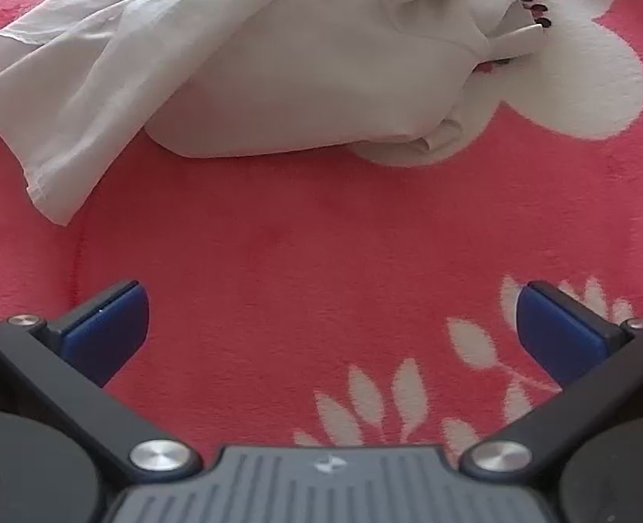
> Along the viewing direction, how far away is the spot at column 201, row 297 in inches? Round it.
9 inches
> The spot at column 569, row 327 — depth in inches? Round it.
4 inches
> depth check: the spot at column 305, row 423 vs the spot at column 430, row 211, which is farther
the spot at column 430, row 211
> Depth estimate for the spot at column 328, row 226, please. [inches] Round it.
10 inches
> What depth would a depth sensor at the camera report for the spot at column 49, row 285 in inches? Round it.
10 inches
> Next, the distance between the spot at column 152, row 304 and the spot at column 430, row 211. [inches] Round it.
5 inches
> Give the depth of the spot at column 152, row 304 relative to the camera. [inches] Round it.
9 inches
